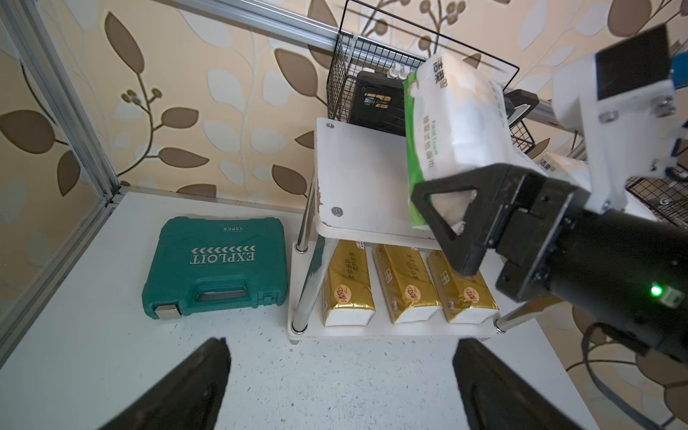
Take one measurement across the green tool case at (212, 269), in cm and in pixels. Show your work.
Actual size ~ 18.3 cm
Edge pixels: (209, 219), (216, 309)
Apparent size = sqrt((216 - 209)**2 + (309 - 219)**2) = 90 px
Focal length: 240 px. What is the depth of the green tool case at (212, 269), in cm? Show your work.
Depth = focal length * actual size / apparent size = 240 * 18.3 / 90 = 48.8 cm
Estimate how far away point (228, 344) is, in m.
0.44
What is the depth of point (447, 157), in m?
0.19
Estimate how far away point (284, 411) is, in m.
0.40
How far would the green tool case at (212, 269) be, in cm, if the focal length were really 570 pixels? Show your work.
Depth = focal length * actual size / apparent size = 570 * 18.3 / 90 = 115.9 cm
